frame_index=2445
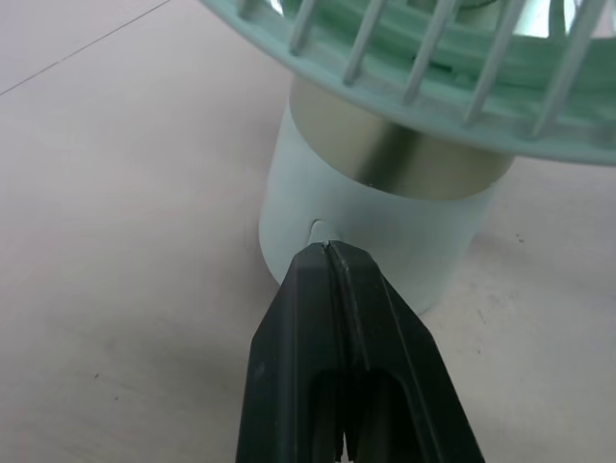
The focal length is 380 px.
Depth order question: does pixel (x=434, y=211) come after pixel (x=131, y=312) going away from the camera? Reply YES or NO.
NO
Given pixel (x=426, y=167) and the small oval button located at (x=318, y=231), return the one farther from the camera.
the small oval button located at (x=318, y=231)
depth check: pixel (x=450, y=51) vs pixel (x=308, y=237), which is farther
pixel (x=308, y=237)
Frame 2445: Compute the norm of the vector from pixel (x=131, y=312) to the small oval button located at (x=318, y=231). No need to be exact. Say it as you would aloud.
seventy millimetres
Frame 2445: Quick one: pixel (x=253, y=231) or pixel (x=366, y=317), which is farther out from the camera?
pixel (x=253, y=231)
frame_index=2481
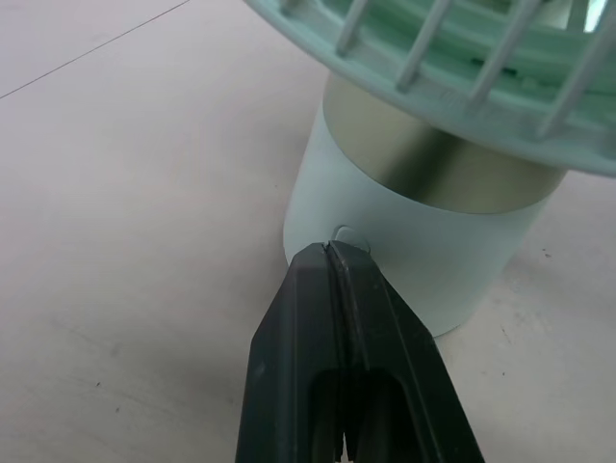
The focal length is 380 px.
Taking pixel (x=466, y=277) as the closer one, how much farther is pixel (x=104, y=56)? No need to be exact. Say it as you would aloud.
one hundred twenty millimetres
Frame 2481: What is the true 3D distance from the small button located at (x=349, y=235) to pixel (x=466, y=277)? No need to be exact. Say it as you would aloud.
thirty-five millimetres
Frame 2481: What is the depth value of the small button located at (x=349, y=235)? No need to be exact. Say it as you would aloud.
one hundred millimetres
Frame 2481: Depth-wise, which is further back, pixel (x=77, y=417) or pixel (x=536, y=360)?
pixel (x=536, y=360)
